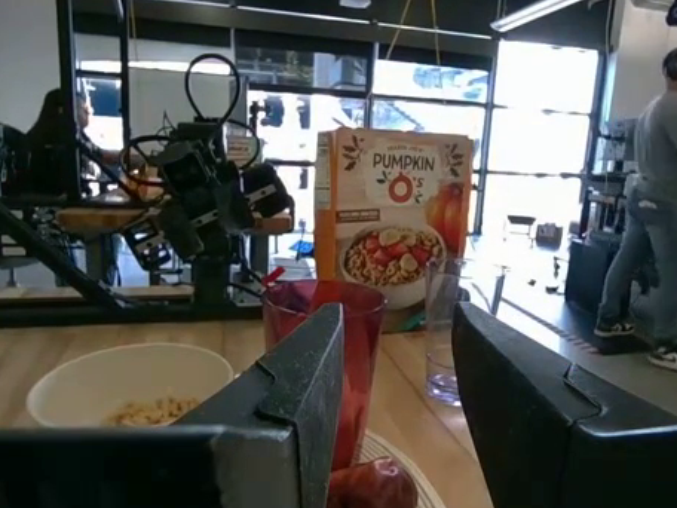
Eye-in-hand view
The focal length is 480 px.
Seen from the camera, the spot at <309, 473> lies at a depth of 0.07 m.
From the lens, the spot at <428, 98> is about 4.17 m away.
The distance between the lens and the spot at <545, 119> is 4.22 m.
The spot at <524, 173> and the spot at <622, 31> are 1.39 m apart.
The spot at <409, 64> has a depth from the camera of 4.10 m.
